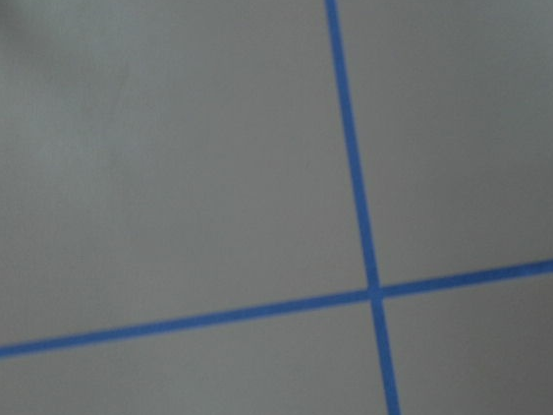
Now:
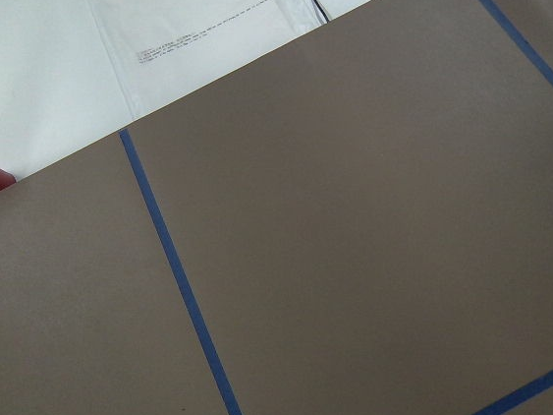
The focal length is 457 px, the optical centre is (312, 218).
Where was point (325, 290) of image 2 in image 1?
[488, 89]
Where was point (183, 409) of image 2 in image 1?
[310, 163]
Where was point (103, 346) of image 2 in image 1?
[240, 81]
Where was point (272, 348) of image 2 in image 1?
[415, 131]
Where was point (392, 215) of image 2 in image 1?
out of view
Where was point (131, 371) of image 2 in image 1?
[264, 113]
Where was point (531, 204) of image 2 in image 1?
out of view
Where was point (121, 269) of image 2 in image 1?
[272, 8]
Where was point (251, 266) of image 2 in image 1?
[414, 43]
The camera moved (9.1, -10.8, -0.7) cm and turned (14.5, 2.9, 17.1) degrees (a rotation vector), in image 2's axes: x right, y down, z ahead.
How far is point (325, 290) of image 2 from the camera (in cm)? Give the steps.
Match in image 1: (488, 89)
Lens distortion: small
With the camera's turn undone = (488, 89) rotated by (-14.5, -2.9, -17.1) degrees = (428, 168)
Shift in y = 168 − 290 = -122 px
Pixels from centre = 168 − 218 = -50 px
Depth = (focal length × move down − pixels from centre × move ahead) / shift = (457 × (-10.8) − (-50) × (-0.7)) / (-122) = (-4935.6 − 35) / (-122) = -4970.6 / (-122) = 40.7 cm
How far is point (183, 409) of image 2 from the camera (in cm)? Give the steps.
Match in image 1: (310, 163)
Lens distortion: small
With the camera's turn undone = (310, 163) rotated by (-14.5, -2.9, -17.1) degrees = (288, 284)
Shift in y = 284 − 409 = -125 px
Pixels from centre = 284 − 218 = 66 px
Depth = (focal length × move down − pixels from centre × move ahead) / shift = (457 × (-10.8) − 66 × (-0.7)) / (-125) = (-4935.6 − (-46.2)) / (-125) = -4889.4 / (-125) = 39.1 cm
